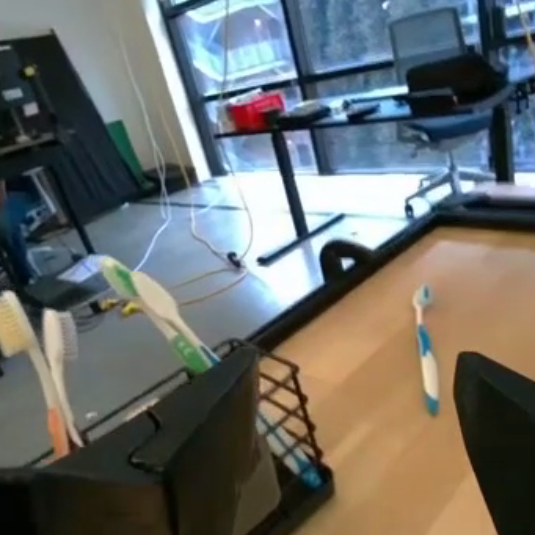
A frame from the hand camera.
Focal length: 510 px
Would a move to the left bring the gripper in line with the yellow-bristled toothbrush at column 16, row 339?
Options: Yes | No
Yes
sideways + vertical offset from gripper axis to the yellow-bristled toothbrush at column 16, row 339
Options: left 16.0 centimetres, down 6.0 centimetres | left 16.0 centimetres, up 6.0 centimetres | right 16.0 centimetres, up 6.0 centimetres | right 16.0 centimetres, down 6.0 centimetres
left 16.0 centimetres, down 6.0 centimetres
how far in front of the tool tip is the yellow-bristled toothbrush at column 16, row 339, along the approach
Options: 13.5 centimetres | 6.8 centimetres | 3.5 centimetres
13.5 centimetres
